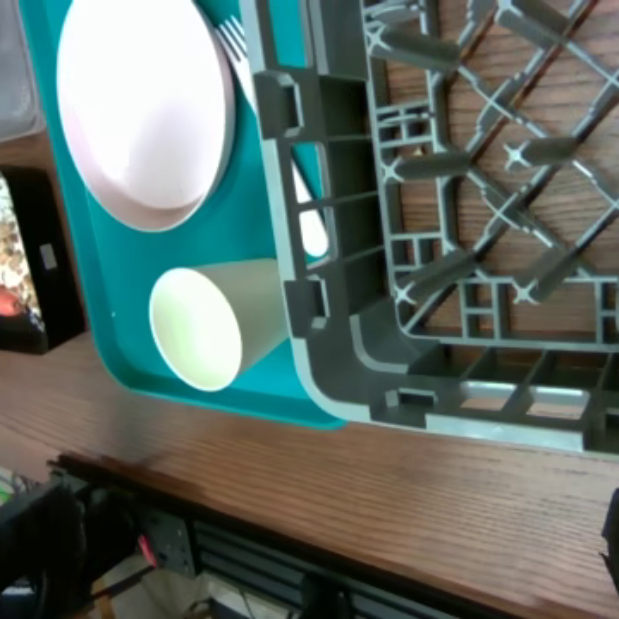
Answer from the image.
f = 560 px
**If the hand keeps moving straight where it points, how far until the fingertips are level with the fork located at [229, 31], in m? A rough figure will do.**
The fork located at [229, 31]: 0.33m.

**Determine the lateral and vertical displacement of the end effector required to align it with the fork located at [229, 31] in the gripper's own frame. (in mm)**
Move the gripper 76mm to the left and 84mm up.

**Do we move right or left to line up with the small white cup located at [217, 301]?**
Easy: left.

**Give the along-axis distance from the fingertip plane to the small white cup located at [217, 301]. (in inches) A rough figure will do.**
Approx. 9in.

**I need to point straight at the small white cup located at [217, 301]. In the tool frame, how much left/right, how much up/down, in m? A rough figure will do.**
It's 0.07m to the left and 0.06m down.

